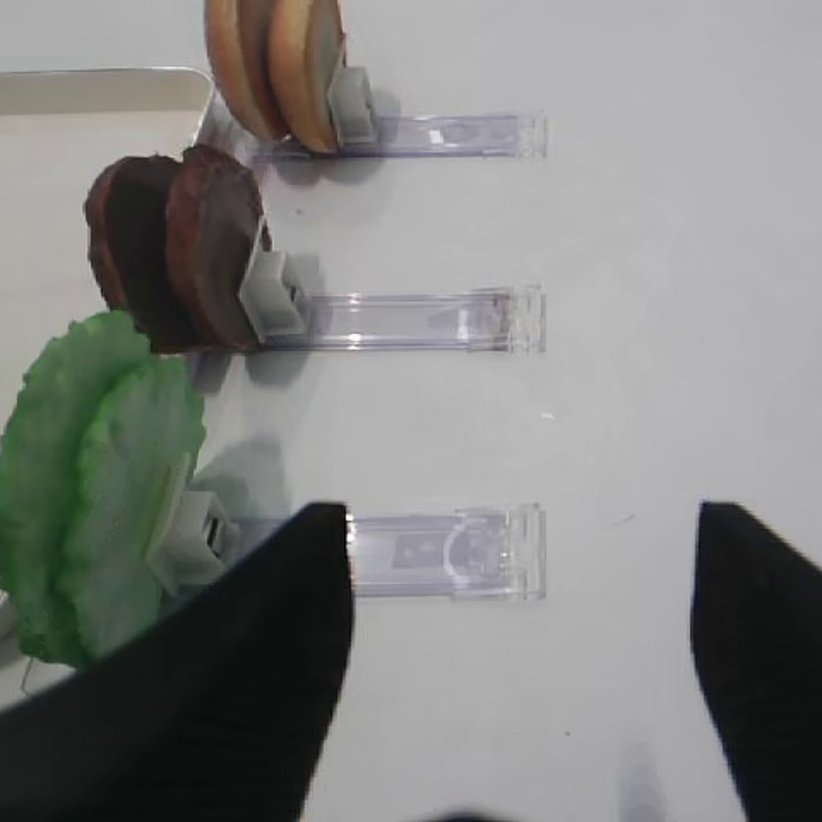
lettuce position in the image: (91, 478)
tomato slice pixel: not in frame
